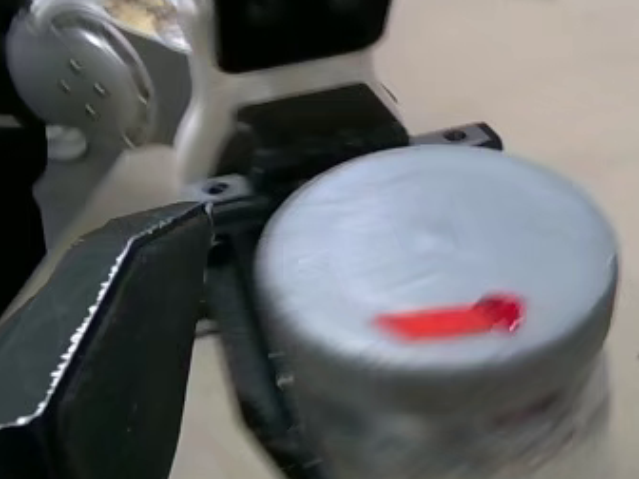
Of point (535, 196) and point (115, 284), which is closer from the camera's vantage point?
point (115, 284)

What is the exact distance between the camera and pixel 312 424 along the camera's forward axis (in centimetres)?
11.0

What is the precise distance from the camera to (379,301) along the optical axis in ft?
0.33

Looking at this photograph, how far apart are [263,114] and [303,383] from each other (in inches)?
3.43

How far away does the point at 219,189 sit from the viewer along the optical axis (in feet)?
0.56

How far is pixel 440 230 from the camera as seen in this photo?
0.353 feet

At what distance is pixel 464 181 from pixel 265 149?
0.209ft

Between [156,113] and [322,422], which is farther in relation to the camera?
[156,113]

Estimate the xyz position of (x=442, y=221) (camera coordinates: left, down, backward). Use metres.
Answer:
(-0.018, -0.003, -0.109)

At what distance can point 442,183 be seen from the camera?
0.12m

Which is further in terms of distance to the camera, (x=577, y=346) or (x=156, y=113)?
(x=156, y=113)

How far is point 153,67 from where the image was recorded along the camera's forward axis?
264 mm

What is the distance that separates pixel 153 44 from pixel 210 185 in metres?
0.11

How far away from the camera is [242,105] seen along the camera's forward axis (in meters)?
0.18

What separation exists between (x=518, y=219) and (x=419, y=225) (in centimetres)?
1.4

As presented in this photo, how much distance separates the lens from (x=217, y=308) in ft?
0.48

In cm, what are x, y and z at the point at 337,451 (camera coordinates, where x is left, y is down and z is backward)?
(-0.3, 2.9, -10.8)
